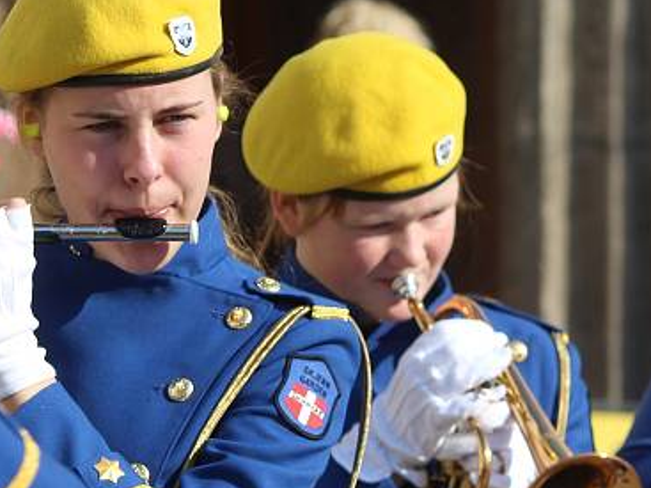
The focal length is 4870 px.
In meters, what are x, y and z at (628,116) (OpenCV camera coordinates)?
(0.88, -0.37, 14.13)

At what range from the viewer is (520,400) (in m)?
5.87

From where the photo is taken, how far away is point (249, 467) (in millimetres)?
4711

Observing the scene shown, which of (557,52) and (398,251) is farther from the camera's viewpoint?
(557,52)

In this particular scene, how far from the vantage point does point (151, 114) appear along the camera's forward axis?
4.91 metres

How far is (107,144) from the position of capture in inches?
193

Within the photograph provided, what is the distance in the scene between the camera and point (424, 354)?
5755mm

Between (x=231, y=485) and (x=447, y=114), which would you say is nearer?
(x=231, y=485)

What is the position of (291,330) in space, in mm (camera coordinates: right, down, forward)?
(-35, 90, 5026)

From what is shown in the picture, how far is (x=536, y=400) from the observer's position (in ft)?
19.6

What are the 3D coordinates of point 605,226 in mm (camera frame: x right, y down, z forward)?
(812, -52, 14104)

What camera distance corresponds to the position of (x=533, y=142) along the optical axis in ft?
46.2

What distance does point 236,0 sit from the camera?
22.0 metres

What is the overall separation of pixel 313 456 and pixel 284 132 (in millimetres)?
1275

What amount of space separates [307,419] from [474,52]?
12389mm

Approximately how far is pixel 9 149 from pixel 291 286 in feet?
25.5

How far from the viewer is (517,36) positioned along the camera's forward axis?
46.4ft

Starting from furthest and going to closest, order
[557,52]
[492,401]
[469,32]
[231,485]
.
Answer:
1. [469,32]
2. [557,52]
3. [492,401]
4. [231,485]

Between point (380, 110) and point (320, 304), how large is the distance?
86 centimetres

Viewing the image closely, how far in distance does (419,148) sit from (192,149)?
3.20 feet

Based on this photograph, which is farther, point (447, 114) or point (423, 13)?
point (423, 13)

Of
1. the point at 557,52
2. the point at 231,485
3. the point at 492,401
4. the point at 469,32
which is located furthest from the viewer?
the point at 469,32

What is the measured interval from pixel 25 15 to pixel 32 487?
1219mm
